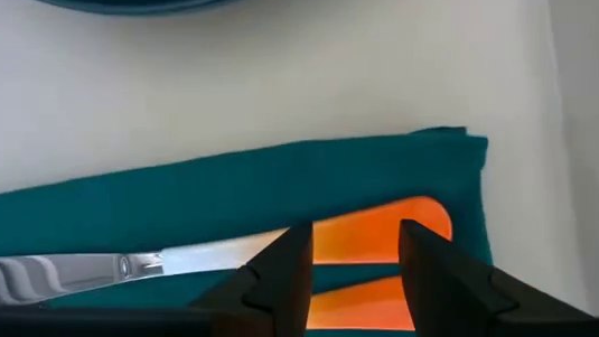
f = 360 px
So how far away from us is the dark green napkin at (x=230, y=188) in this picture?

0.127 m.

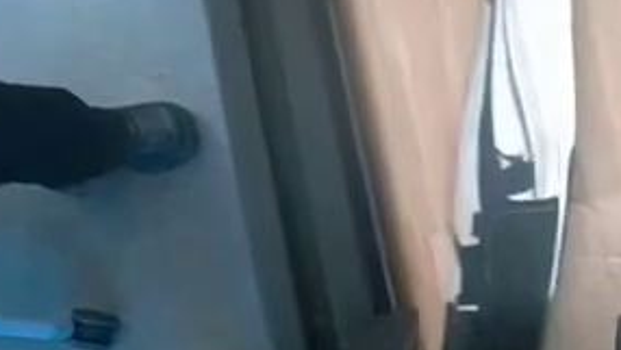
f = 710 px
So how far away from us is the blade at (x=507, y=177) in this picture?

0.115 m.

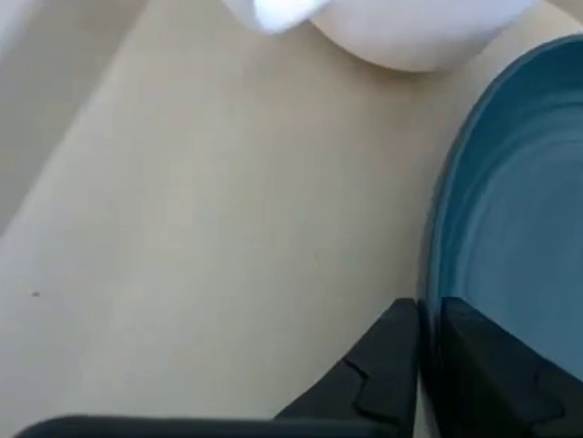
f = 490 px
So how far away from us is the tray floor at (x=180, y=261) in this picture?

0.126 m.

